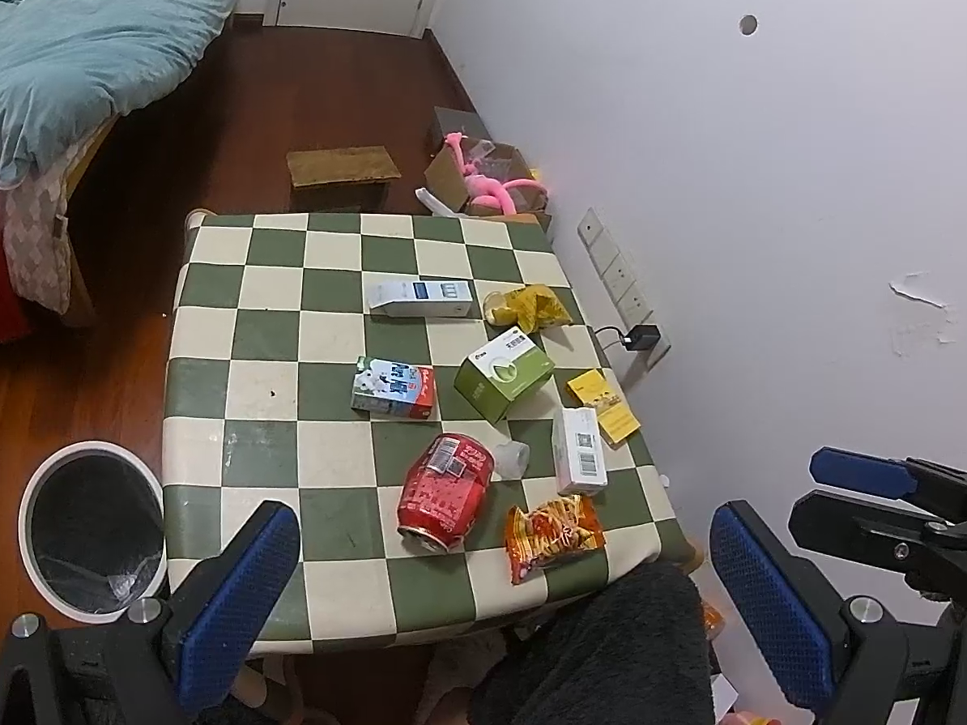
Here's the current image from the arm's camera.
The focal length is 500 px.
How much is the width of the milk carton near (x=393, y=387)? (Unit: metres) 0.059 m.
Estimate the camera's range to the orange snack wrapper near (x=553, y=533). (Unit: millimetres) 481 mm.
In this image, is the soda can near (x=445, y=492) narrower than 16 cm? Yep.
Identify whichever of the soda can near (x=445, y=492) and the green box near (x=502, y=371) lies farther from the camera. The green box.
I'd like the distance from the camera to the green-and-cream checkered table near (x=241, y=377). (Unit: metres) 0.488 m.
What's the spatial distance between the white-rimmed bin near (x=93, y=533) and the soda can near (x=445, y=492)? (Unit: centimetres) 65.1 cm.
